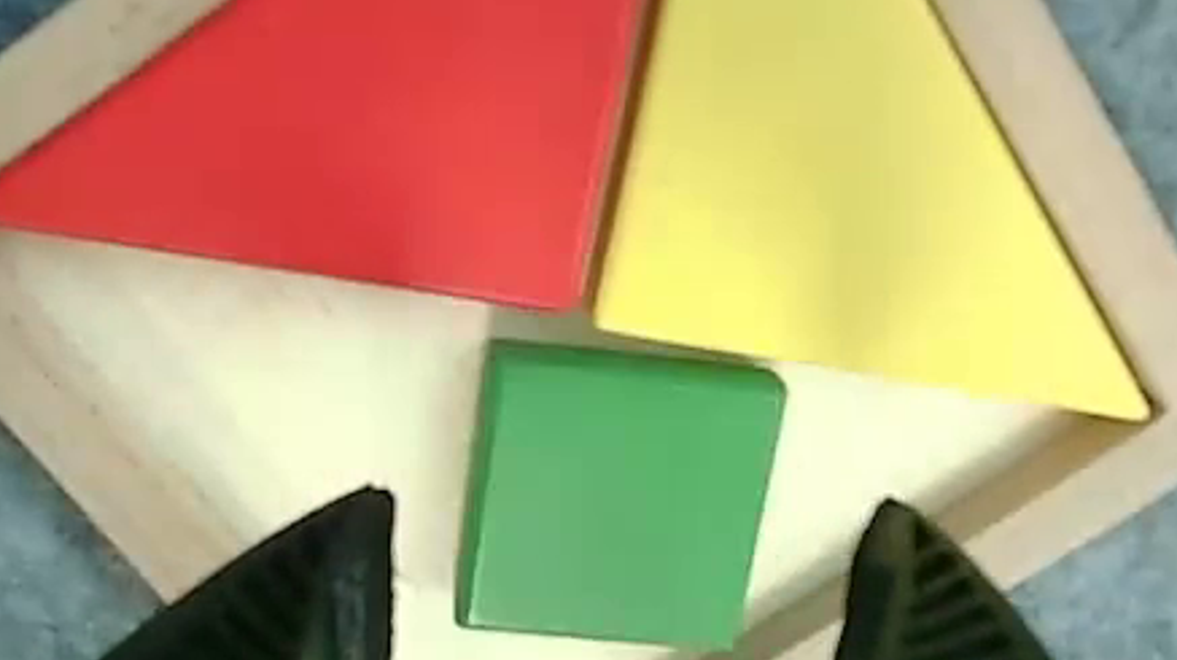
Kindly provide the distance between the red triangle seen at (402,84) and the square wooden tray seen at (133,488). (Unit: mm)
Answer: 56
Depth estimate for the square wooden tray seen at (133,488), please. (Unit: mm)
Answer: 141
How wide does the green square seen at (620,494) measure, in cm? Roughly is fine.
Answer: 3
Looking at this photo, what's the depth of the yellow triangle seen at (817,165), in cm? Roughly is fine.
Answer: 13
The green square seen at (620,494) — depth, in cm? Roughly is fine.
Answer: 14
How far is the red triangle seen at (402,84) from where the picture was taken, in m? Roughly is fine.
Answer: 0.13
